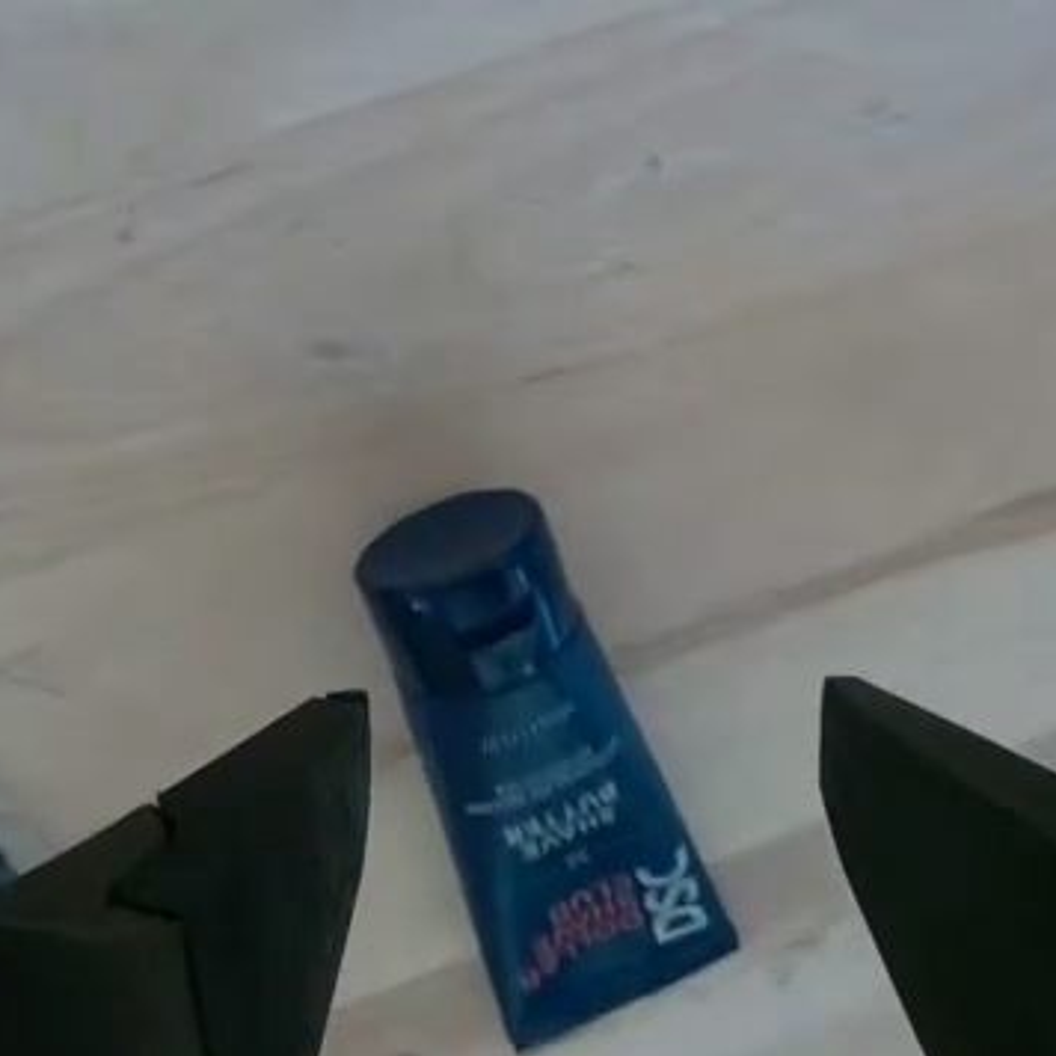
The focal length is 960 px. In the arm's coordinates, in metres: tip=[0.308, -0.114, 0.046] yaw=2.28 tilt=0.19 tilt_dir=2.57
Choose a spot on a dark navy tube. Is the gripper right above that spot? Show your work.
Dark navy tube: pixel (538, 778)
Going straight down, the gripper lands at: (533, 619)
Offset right in the picture ≈ 0.001 m
Offset up in the picture ≈ -0.028 m
Picture right, in the arm's axes = (cos(yaw), sin(yaw)) = (cos(2.28), sin(2.28)) = (-0.651, 0.759)
Picture up, in the arm's axes = (-sin(yaw), cos(yaw)) = (-0.759, -0.651)
Move = offset right × picture right + offset up × picture up = 0.001 × (-0.651, 0.759) + (-0.028) × (-0.759, -0.651) = (0.021, 0.019) m
New position = tip + move = (0.308, -0.114) + (0.021, 0.019) = (0.329, -0.095) m
Length of the move = √(0.021² + 0.019²) = 0.028 m
Lined up (within 0.02 m)? 0.028 ≥ 0.02, so no
